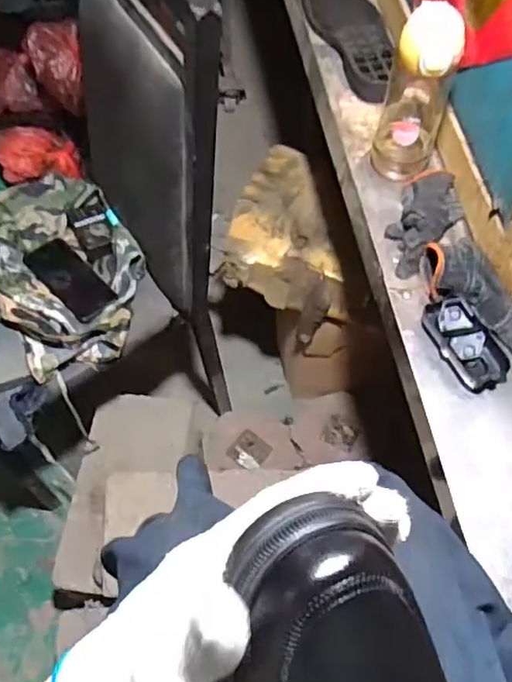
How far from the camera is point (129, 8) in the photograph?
2.652ft

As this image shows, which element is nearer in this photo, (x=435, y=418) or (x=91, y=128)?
(x=435, y=418)

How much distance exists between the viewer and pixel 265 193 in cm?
120.0

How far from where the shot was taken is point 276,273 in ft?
3.62

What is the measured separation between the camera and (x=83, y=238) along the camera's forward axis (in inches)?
40.53

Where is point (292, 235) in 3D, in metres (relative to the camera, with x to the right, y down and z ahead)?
(0.066, -0.188, 1.118)

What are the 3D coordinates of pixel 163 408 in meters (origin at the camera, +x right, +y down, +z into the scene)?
(-0.186, 0.139, 1.180)

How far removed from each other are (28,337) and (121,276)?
0.583 feet

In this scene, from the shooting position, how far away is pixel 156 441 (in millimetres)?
1147

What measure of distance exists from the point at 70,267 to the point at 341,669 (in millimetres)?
1469

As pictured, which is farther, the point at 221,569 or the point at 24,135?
the point at 24,135

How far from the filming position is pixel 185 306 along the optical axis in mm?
1022

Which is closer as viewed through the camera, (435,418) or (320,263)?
(435,418)

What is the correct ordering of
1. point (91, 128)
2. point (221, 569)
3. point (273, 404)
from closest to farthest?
point (221, 569) → point (91, 128) → point (273, 404)

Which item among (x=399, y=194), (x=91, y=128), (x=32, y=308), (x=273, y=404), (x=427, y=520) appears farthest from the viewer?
(x=273, y=404)

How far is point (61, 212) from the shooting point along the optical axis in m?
1.08

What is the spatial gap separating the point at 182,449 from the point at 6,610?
1.656 feet

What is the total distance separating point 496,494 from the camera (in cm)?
59.3

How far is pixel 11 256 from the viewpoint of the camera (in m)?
1.00

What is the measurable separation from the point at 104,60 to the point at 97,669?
857mm

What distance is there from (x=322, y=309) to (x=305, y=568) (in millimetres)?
869

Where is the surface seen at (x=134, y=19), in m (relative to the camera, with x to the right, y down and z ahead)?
(-0.152, -0.394, 0.795)
